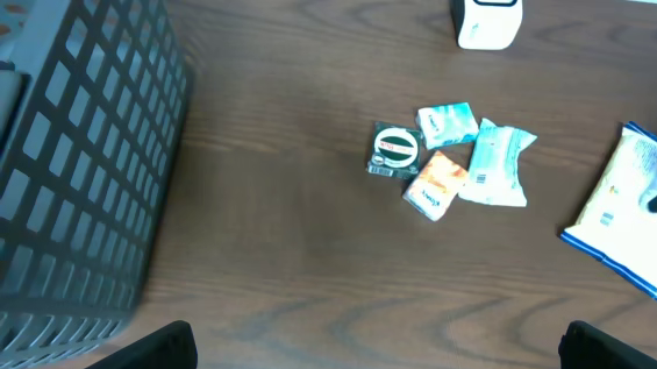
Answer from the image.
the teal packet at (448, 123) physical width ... 0.073 metres
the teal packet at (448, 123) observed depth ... 0.495 metres
